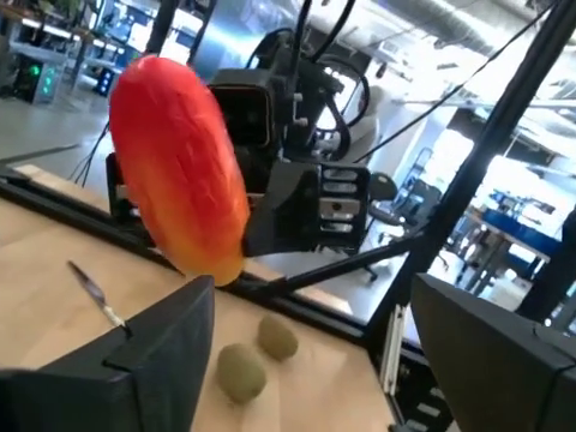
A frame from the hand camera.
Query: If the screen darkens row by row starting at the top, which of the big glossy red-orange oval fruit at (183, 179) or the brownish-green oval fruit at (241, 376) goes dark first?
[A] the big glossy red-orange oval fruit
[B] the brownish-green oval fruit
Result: A
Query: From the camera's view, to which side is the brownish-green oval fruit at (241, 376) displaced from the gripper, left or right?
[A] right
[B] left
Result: B
